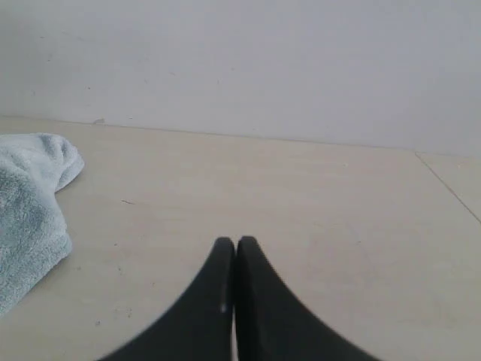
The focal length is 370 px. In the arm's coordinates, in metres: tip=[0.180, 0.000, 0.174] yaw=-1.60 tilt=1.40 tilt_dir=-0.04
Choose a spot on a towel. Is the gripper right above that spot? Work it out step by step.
Towel: pixel (29, 210)
Spot straight below the gripper: below the image
Gap right in the image: about -0.202 m
Gap up in the image: about 0.221 m
Image right, in the arm's axes = (cos(yaw), sin(yaw)) = (cos(-1.60), sin(-1.60)) = (-0.029, -1.000)
Image up, in the arm's axes = (-sin(yaw), cos(yaw)) = (1.000, -0.029)
Move = gap right * image right + gap up * image up = -0.202 * (-0.029, -1.000) + 0.221 * (1.000, -0.029) = (0.227, 0.196) m
Target = tip + move = (0.180, 0.000) + (0.227, 0.196) = (0.407, 0.196) m
Length of the move = sqrt(0.227^2 + 0.196^2) = 0.300 m
Lined up (within 0.02 m)? 0.300 >= 0.02, so no
